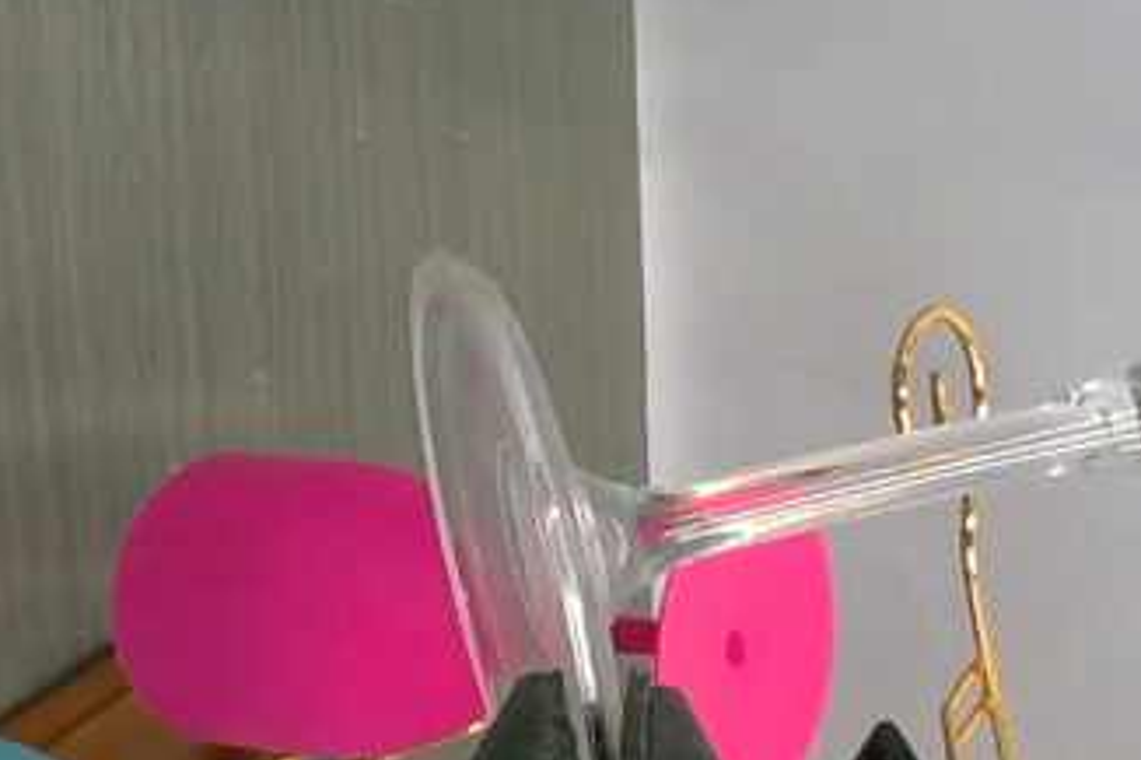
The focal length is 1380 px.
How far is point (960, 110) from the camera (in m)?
0.702
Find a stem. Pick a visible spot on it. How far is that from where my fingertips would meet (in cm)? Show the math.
Where the fingertips would meet: pixel (598, 699), depth ≈ 14.9 cm
Stem: pixel (890, 474), depth ≈ 16.4 cm
Ahead = object depth - fingertip depth = 16.4 - 14.9 = 1.5 cm
Right of the fingertips ≈ 3.5 cm
Down from the fingertips ≈ -2.5 cm
Total distance = √(ahead² + right² + down²) = √(1.5² + 3.5² + (-2.5)²) = 4.6 cm
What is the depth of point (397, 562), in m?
0.321
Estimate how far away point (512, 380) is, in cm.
15.3
